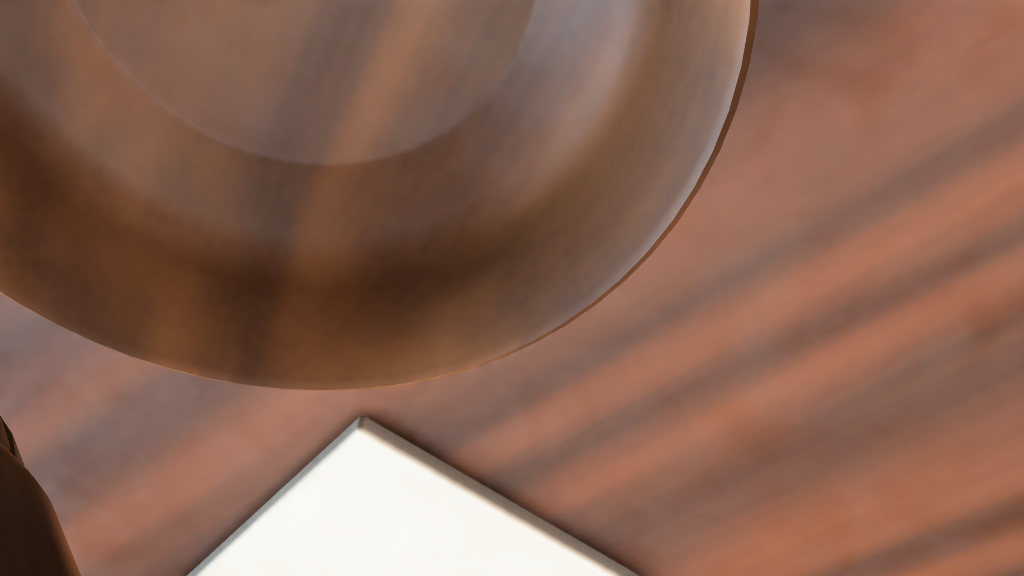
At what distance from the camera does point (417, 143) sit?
0.257 meters

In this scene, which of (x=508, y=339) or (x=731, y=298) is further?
(x=731, y=298)

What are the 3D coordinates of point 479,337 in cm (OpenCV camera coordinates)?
(-0.8, 1.2, 24.6)

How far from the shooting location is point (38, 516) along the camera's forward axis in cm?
8.9

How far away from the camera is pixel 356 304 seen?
0.261 m

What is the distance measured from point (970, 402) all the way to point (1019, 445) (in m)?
0.029

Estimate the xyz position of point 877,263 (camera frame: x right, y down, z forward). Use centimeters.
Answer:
(10.6, -0.7, 28.3)

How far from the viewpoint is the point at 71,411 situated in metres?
0.336

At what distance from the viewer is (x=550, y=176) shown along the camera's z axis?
247mm

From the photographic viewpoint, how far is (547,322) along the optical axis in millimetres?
236

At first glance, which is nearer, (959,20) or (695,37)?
(695,37)

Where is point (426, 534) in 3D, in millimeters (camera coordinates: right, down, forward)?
(-31, 90, 357)

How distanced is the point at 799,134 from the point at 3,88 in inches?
7.92

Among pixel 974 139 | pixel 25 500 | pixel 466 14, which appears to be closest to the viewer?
pixel 25 500

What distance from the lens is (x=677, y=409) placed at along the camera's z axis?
12.72 inches

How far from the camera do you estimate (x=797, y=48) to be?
0.244m

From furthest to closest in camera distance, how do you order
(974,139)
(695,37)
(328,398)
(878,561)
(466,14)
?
(878,561)
(328,398)
(974,139)
(466,14)
(695,37)

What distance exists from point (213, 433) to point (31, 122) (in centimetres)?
13.3

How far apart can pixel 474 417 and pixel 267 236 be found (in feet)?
0.332

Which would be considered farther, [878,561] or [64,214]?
[878,561]

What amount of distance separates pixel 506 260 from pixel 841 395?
0.436 ft

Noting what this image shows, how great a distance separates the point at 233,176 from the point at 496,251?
7.4 cm

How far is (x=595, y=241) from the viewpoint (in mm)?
233
